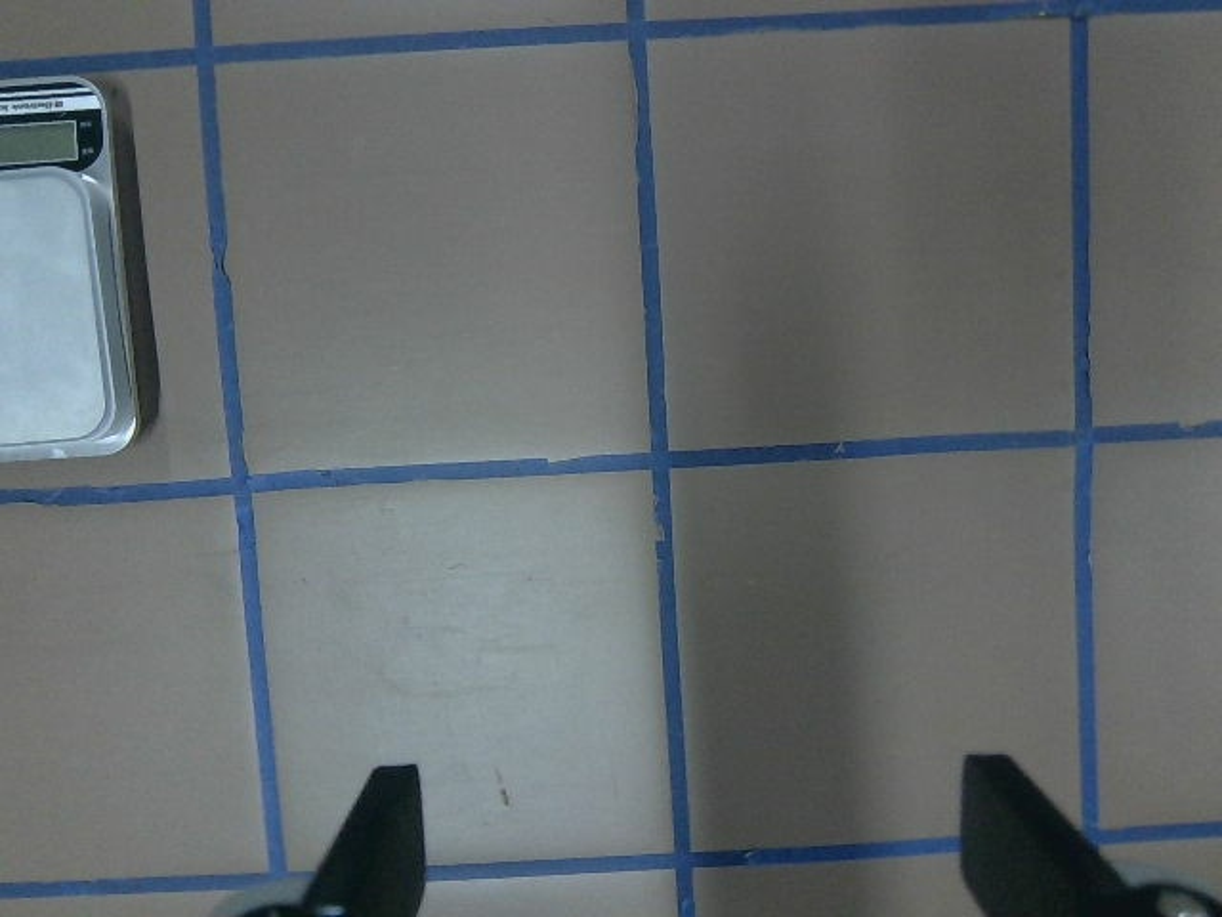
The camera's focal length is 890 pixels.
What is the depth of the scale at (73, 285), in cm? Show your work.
True size: about 20.2 cm
Opposite edges: (73, 77), (73, 455)
Size in pixels = 455 - 77 = 378 px
Distance from the camera = focal length * true size / size in pixels = 890 * 20.2 / 378 = 47.6 cm
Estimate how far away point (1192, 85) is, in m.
0.490
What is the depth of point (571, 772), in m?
0.520
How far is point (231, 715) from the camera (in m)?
0.518
